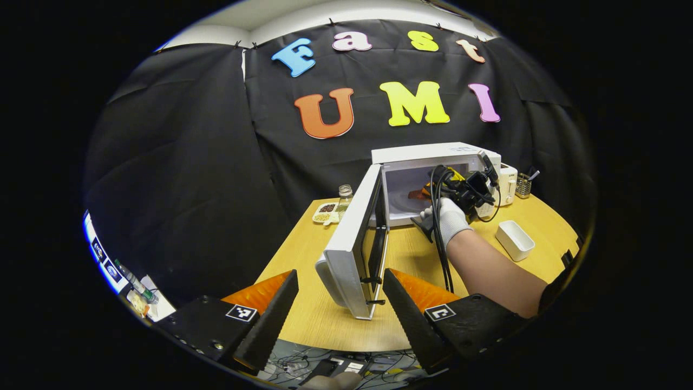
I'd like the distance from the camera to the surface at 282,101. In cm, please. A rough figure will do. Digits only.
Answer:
72
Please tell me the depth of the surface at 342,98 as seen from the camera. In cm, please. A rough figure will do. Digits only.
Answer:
72
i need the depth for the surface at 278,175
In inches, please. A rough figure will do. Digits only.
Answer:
35
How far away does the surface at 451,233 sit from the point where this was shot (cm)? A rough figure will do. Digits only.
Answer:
21
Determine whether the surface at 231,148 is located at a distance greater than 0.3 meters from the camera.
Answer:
yes
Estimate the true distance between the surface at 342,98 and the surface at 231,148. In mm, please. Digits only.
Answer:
605
